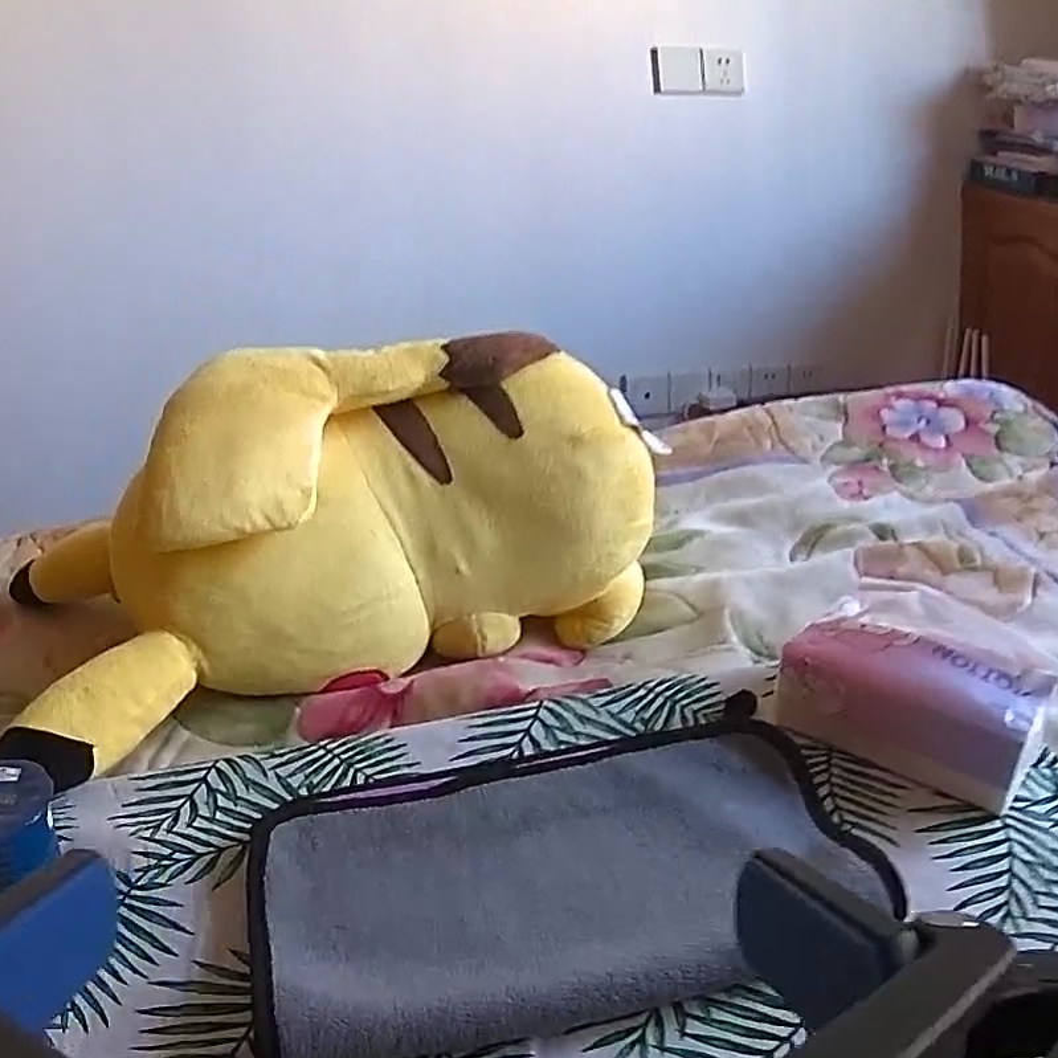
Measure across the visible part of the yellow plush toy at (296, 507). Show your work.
Real span ≈ 21.3 cm
Opposite edges: (254, 350), (342, 674)
Span in the image = √((342 − 254)² + (674 − 350)²) = 336 px
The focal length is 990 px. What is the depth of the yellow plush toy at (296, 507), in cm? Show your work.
Depth = focal length × real span ÷ span in the image = 990 × 21.3 ÷ 336 = 62.8 cm
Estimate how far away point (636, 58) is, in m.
1.363
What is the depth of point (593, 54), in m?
1.354
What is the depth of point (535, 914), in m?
0.416
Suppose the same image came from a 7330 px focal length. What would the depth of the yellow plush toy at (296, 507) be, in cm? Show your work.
Depth = focal length × real span ÷ span in the image = 7330 × 21.3 ÷ 336 = 464.7 cm
